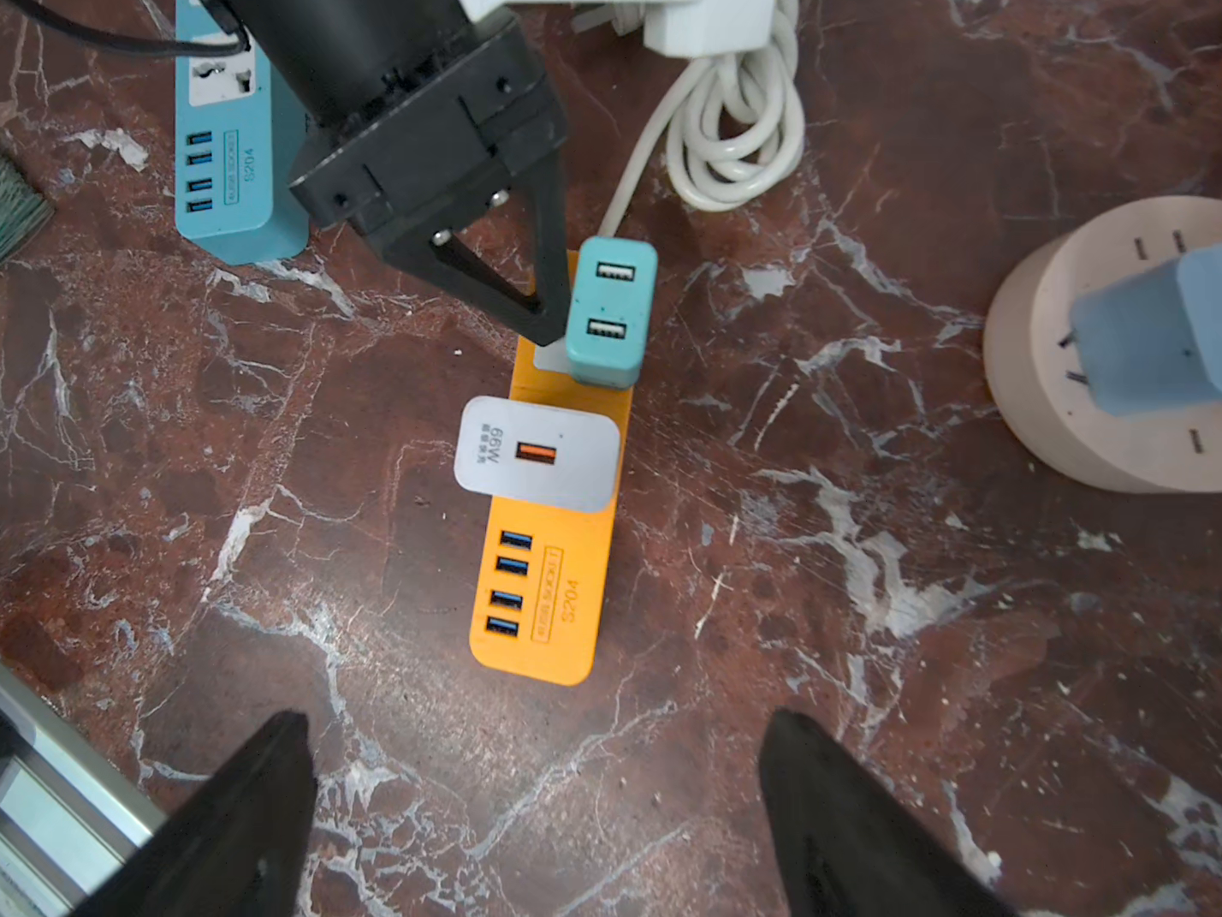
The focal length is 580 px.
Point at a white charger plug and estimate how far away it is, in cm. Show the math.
Pixel: (535, 455)
Edges: (458, 439), (619, 468)
Size in pixels = sqrt((619 - 458)^2 + (468 - 439)^2) = 164 px
Actual size ≈ 5.1 cm
Distance = focal length * actual size / size in pixels = 580 * 5.1 / 164 = 18.0 cm
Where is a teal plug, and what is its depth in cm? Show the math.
Pixel: (615, 280)
Edges: (571, 306), (648, 318)
Size in pixels = sqrt((648 - 571)^2 + (318 - 306)^2) = 78 px
Actual size ≈ 2.5 cm
Distance = focal length * actual size / size in pixels = 580 * 2.5 / 78 = 18.6 cm
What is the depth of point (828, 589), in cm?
23.8
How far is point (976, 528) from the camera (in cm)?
23.4
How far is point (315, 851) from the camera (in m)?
0.25
